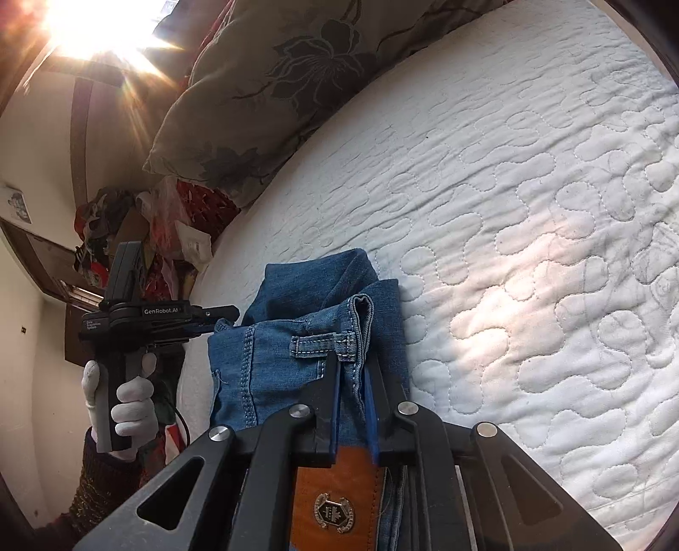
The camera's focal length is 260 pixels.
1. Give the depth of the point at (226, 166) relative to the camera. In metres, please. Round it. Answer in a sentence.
The point at (226, 166) sits 0.41 m from the camera.
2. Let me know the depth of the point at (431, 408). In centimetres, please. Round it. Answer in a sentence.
The point at (431, 408) appears at a camera distance of 11 cm.
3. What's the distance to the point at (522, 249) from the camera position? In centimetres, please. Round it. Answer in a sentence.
From where the picture was taken, the point at (522, 249) is about 10 cm away.
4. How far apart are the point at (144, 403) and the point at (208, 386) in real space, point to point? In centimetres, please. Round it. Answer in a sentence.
The actual distance between the point at (144, 403) and the point at (208, 386) is close to 20 cm.
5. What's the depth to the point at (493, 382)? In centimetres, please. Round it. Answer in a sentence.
The camera sees the point at (493, 382) at a depth of 10 cm.
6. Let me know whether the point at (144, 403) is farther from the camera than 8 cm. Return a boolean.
True
